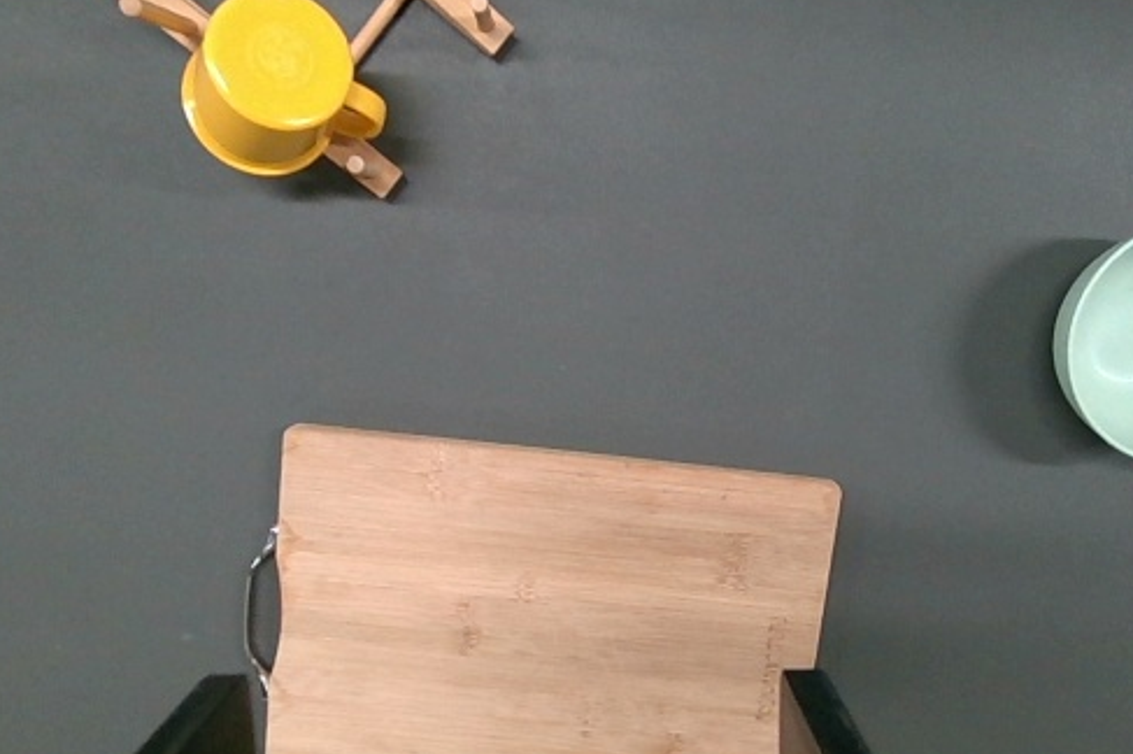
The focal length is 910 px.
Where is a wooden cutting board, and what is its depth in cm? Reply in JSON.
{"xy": [536, 636], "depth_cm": 54.4}
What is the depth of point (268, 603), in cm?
55.1
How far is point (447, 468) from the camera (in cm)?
53.0
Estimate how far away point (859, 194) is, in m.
0.52
